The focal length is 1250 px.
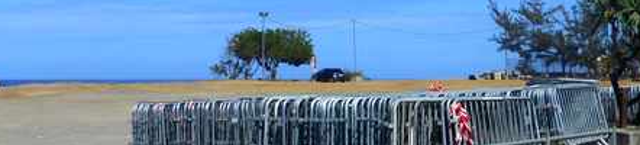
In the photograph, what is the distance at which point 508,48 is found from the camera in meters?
60.1

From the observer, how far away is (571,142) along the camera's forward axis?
631 inches

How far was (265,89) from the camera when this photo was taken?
6236cm

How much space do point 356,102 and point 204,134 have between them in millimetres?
3046

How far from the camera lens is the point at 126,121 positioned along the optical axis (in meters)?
35.1

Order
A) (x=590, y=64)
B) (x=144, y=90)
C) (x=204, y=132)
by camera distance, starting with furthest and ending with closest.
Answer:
(x=144, y=90)
(x=590, y=64)
(x=204, y=132)

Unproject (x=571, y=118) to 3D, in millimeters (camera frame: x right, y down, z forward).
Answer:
(3541, 643, 17368)

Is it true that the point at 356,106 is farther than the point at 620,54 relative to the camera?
No

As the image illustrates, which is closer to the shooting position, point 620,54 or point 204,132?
point 204,132

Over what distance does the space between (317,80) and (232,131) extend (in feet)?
215

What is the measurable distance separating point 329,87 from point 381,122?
169ft

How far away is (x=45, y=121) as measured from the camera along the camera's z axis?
3564 cm

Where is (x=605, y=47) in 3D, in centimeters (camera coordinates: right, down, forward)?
(573, -51, 2463)

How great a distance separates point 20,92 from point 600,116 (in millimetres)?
44503

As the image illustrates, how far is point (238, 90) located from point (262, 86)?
3.50 m

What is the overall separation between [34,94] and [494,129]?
46335 millimetres

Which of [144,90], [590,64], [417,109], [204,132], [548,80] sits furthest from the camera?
[144,90]

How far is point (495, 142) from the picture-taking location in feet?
42.9

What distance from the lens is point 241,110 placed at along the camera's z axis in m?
14.4

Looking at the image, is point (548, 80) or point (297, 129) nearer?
point (297, 129)

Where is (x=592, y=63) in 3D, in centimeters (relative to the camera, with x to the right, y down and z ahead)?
(730, -25, 3291)

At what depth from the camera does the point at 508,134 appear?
1336 centimetres

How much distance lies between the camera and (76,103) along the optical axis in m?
49.0
